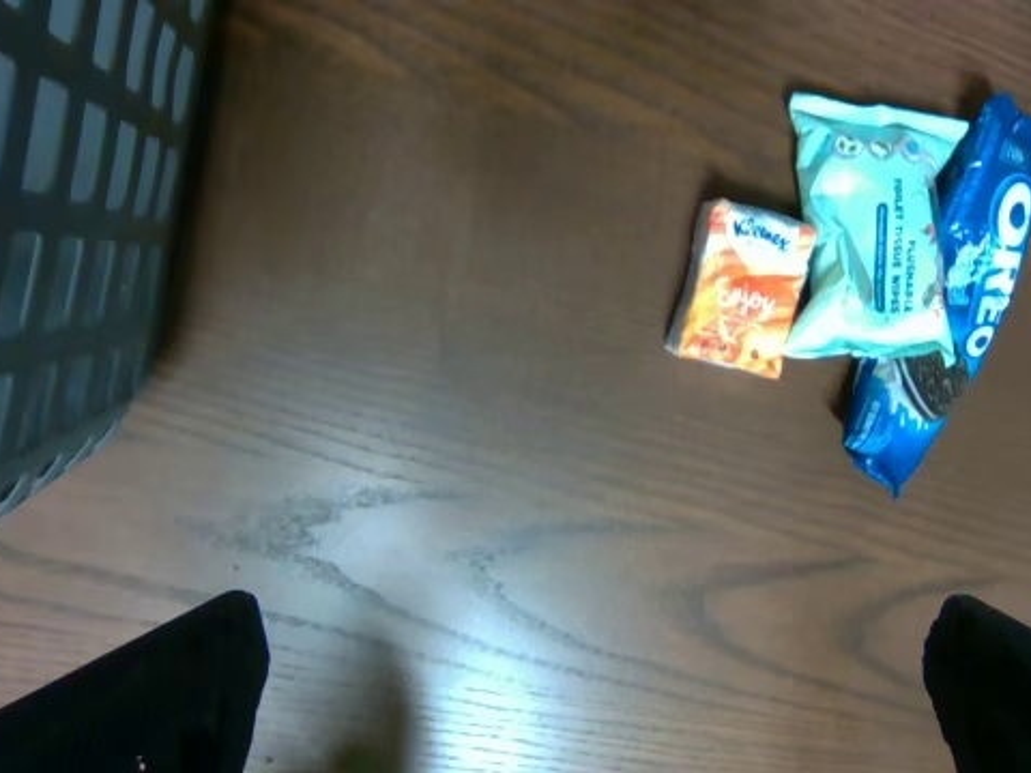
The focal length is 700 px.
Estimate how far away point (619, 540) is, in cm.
35.1
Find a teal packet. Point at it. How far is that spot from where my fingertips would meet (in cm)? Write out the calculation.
Where the fingertips would meet: pixel (585, 635), depth: about 9.5 cm
Teal packet: pixel (875, 149), depth: about 31.1 cm
Ahead = object depth - fingertip depth = 31.1 - 9.5 = 21.6 cm
Right of the fingertips: about 12.8 cm
Down from the fingertips: about -14.1 cm
Total distance = sqrt(ahead^2 + right^2 + down^2) = sqrt(21.6^2 + 12.8^2 + (-14.1)^2) = 28.8 cm
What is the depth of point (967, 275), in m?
0.334
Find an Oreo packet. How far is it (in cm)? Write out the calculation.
Location: (995, 179)
Edge pixels: (871, 475), (1028, 117)
Size in the image = sqrt((1028 - 871)^2 + (475 - 117)^2) = 391 px
Real size: about 18.6 cm
Distance from the camera = focal length * real size / size in the image = 700 * 18.6 / 391 = 33.3 cm
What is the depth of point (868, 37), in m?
0.339
